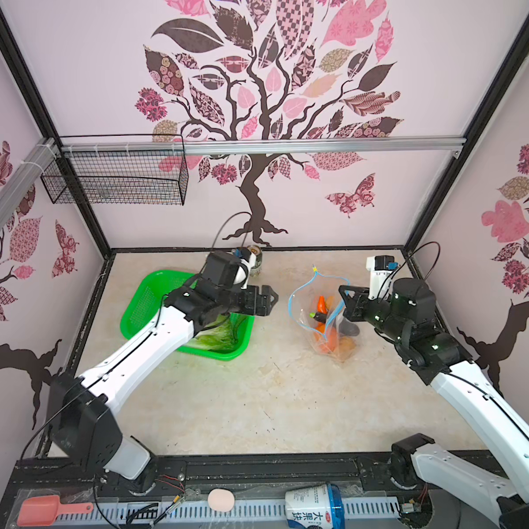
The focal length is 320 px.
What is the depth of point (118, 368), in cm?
45.8
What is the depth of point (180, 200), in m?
0.887
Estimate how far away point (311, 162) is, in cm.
101.5
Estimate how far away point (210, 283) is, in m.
0.599
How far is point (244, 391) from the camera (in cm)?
89.7
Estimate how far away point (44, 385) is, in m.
0.903
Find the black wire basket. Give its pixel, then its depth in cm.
(81, 170), 96.5 cm
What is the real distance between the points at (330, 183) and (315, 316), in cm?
46.6
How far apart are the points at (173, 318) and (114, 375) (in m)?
0.126
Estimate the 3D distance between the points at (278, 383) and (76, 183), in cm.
86.9
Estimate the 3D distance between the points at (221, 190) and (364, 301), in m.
0.645
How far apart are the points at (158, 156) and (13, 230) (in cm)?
42.6
